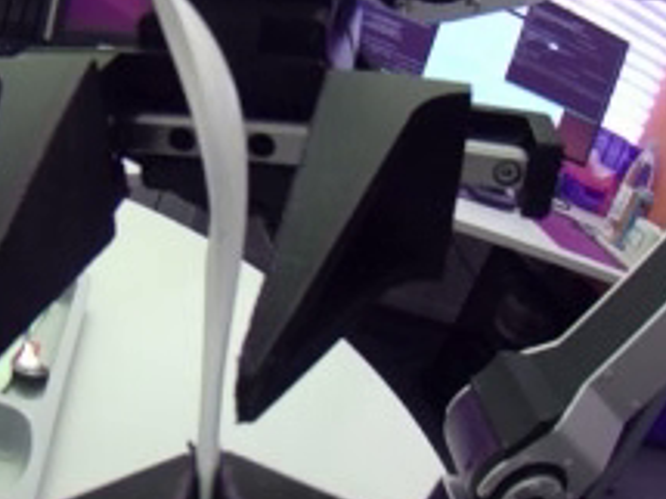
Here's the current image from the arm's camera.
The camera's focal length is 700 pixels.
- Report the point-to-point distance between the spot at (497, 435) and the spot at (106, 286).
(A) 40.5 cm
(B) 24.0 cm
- A
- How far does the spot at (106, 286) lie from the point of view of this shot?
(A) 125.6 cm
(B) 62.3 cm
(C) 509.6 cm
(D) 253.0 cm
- B
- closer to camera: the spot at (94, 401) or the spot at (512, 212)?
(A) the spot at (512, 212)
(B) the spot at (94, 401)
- B
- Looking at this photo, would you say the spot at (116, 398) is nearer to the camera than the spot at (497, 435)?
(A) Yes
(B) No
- B
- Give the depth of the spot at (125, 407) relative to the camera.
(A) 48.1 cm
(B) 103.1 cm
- A
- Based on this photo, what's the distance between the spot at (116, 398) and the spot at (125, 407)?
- 1.1 cm
